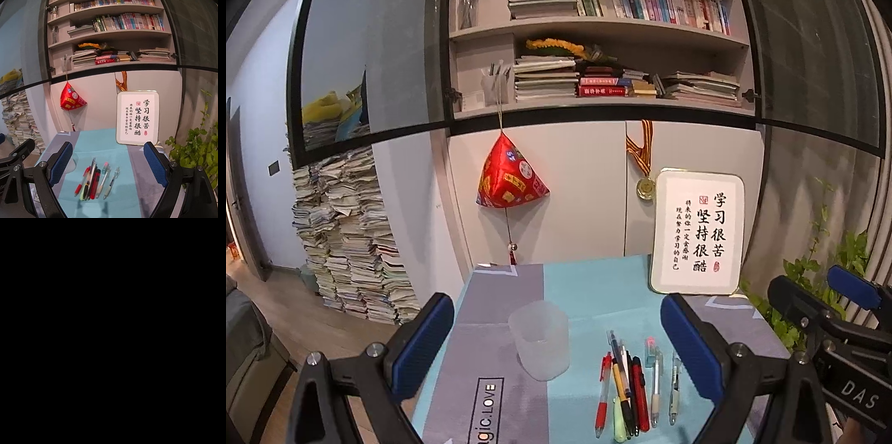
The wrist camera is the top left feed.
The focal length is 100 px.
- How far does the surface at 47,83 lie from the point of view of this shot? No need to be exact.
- approximately 71 cm
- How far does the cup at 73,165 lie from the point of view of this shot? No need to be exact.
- approximately 34 cm
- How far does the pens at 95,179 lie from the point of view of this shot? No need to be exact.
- approximately 29 cm
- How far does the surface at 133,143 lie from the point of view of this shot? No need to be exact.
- approximately 44 cm
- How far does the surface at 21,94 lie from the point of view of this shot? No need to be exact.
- approximately 78 cm
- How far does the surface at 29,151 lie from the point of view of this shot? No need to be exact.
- approximately 11 cm
